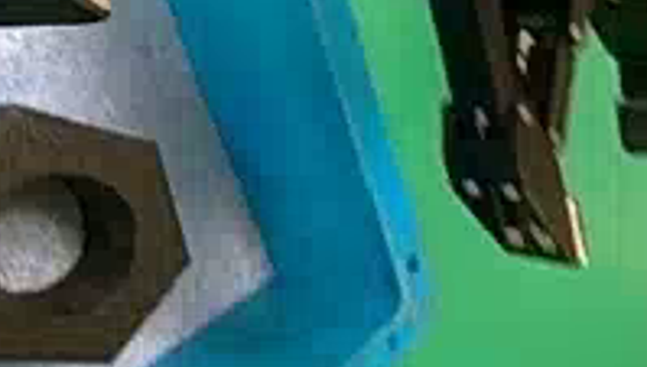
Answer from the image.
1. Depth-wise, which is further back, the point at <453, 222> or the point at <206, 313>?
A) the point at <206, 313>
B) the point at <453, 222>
B
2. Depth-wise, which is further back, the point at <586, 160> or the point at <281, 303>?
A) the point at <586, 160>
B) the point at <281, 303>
A
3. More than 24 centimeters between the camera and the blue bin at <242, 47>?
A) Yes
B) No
A
